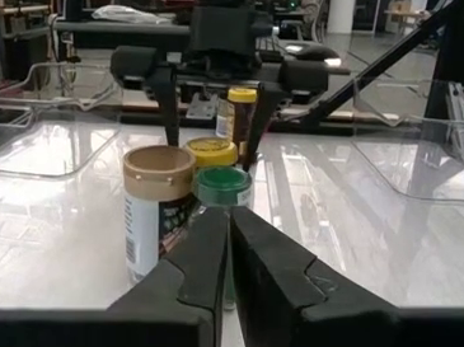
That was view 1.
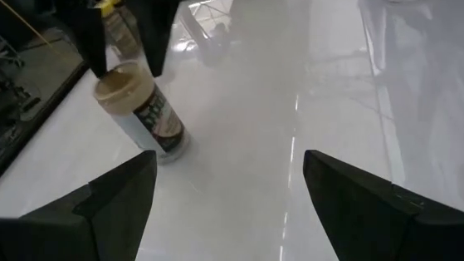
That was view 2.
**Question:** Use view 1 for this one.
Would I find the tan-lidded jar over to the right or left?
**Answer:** left

